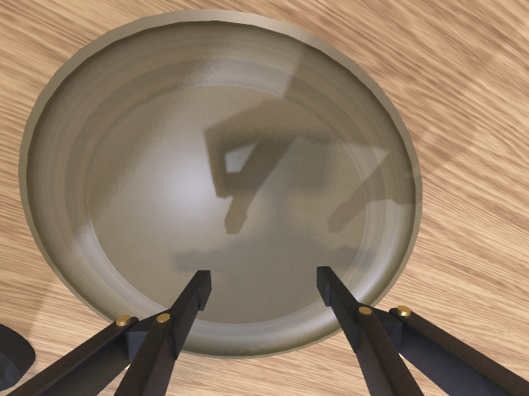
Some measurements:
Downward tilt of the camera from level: 65°
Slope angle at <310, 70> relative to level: 27°
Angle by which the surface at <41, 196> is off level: 38°
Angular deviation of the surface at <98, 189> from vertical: 90°
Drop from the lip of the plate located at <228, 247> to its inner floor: 14 mm
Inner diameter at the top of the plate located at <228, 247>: 240 mm
